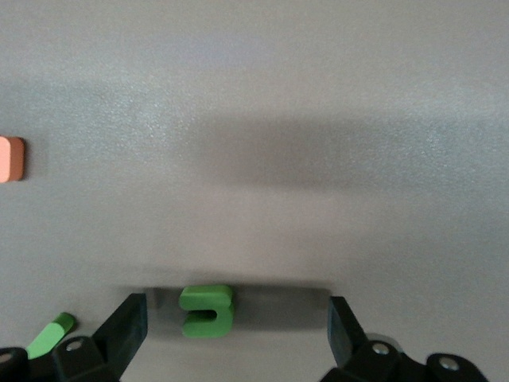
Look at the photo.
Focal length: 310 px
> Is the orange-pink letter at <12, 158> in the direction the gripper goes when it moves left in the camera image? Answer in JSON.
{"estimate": "yes"}
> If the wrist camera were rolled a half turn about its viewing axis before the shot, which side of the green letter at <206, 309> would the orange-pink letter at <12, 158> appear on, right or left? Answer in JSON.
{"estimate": "right"}
